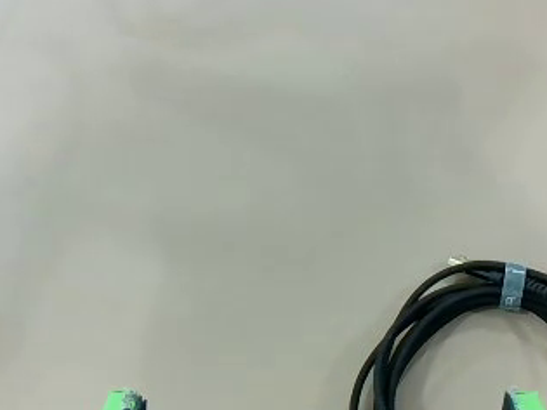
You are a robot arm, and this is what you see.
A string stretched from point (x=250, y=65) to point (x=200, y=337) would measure 20.0 centimeters.
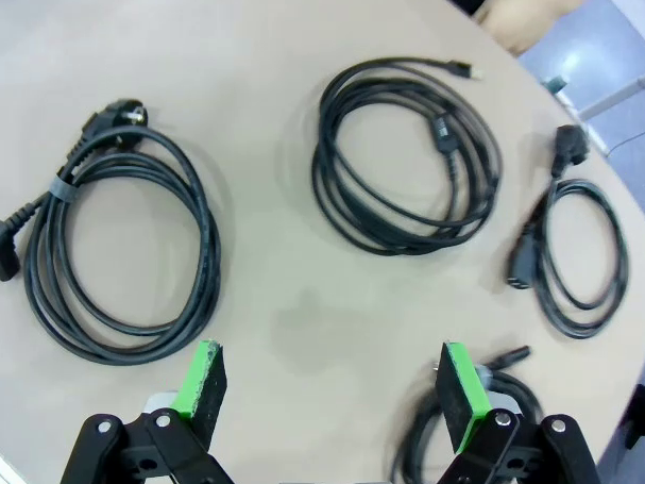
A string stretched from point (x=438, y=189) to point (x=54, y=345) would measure 32.1 centimeters.
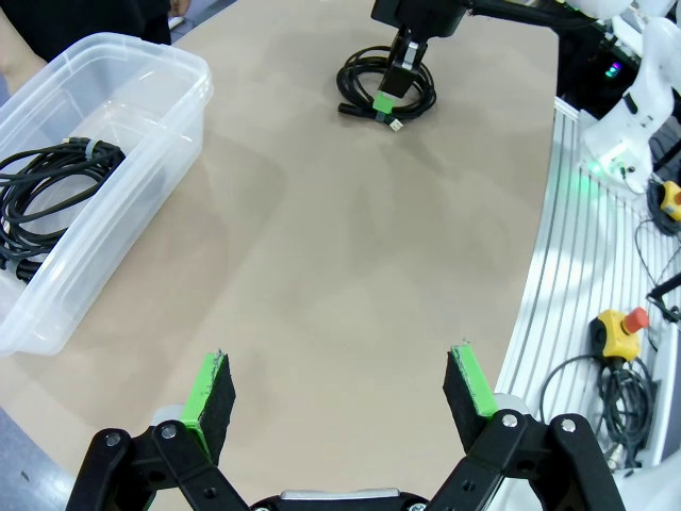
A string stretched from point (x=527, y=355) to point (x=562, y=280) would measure 17.0 centimeters.
